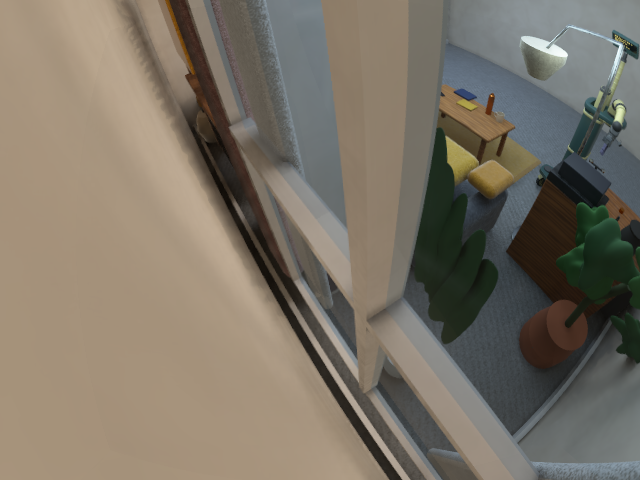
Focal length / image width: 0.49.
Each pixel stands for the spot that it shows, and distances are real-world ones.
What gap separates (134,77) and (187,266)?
246mm

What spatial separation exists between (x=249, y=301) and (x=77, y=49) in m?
0.317

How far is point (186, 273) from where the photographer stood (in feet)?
0.459

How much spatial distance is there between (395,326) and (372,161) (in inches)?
12.14

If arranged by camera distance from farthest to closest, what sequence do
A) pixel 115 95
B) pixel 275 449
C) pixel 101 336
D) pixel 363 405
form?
pixel 363 405
pixel 115 95
pixel 275 449
pixel 101 336

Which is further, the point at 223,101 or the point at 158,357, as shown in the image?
the point at 223,101

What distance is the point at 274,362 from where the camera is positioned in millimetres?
266

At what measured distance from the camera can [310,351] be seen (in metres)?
2.205

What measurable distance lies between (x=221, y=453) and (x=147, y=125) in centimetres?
25.3

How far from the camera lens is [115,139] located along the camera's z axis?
0.374ft

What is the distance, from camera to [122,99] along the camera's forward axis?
159mm

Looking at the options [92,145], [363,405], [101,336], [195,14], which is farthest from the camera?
[363,405]

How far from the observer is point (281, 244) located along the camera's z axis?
1332 mm

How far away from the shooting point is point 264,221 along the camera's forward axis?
4.162 ft

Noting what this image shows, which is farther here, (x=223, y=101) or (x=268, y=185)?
(x=223, y=101)

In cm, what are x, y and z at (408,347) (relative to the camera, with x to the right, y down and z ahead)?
(13.0, 15.8, 42.5)

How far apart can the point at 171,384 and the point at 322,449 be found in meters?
0.196

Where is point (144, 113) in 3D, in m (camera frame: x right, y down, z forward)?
(-0.159, -0.114, 0.234)

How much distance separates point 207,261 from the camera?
0.720 feet

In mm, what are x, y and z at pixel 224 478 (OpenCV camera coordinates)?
(-22, 56, 56)

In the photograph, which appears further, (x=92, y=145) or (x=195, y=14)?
(x=195, y=14)

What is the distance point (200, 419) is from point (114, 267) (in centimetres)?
4.5

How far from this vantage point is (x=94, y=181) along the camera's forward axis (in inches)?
2.95
